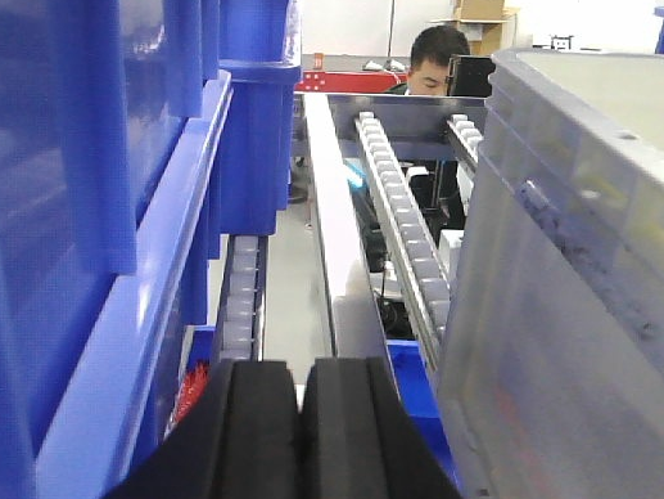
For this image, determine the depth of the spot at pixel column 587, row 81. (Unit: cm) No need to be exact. I'd say 35 cm.
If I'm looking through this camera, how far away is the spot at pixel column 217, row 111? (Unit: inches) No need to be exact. Its depth is about 17 in.
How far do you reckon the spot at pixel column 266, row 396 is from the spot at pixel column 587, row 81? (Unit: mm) I get 307 mm.
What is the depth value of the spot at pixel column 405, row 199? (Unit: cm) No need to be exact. 80 cm or so.
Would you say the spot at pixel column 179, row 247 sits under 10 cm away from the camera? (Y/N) N.
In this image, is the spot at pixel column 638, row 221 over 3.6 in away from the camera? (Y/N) Y.
